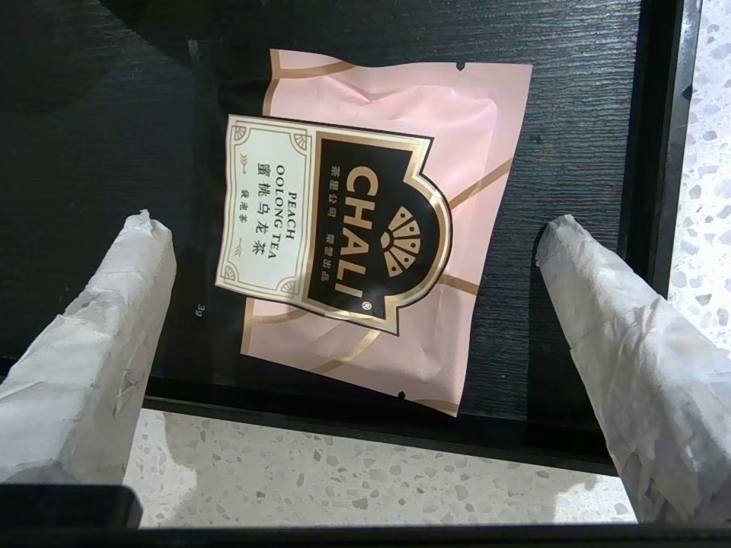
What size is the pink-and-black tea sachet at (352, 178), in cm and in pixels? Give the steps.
Physical span ≈ 8.7 cm
Opposite edges: (338, 380), (361, 66)
Span in pixels = sqrt((361 - 338)^2 + (380 - 66)^2) = 315 px
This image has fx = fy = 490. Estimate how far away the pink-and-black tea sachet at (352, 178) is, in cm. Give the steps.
Distance = focal length * physical span / span in pixels = 490 * 8.7 / 315 = 13.5 cm
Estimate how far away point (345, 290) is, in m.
0.135
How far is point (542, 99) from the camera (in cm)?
12.0
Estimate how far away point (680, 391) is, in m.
0.072
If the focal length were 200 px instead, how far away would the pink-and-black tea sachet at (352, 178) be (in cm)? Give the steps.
Distance = focal length * physical span / span in pixels = 200 * 8.7 / 315 = 5.5 cm
